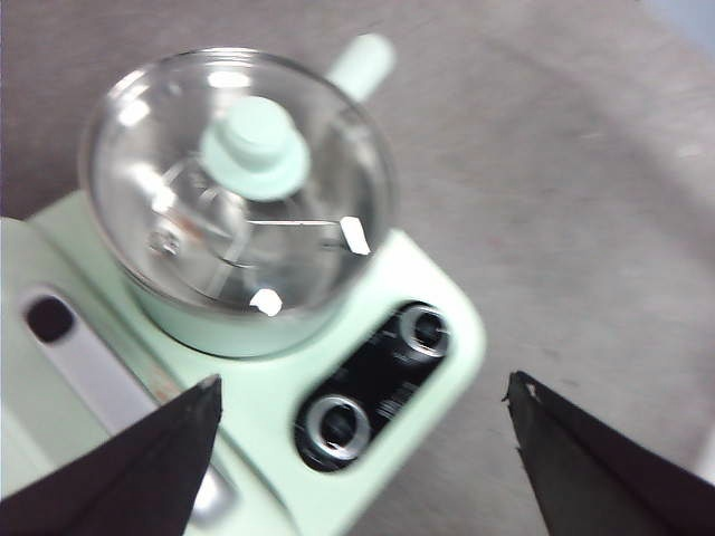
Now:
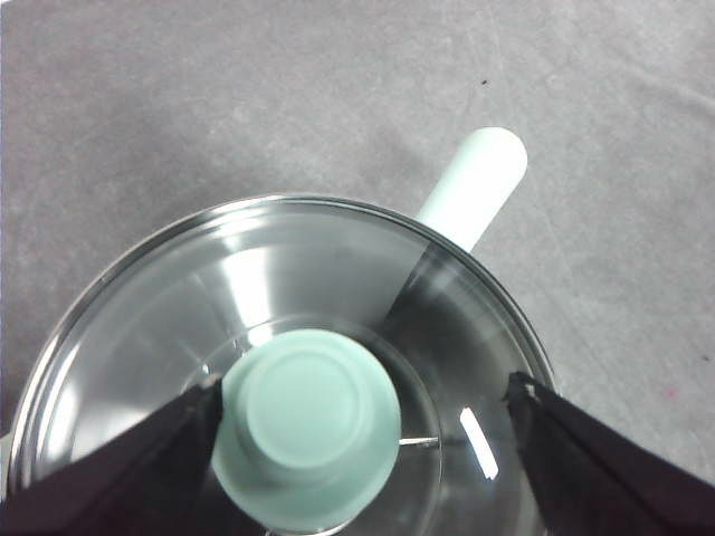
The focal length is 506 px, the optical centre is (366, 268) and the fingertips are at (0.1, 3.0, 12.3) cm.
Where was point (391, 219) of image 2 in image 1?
[303, 74]
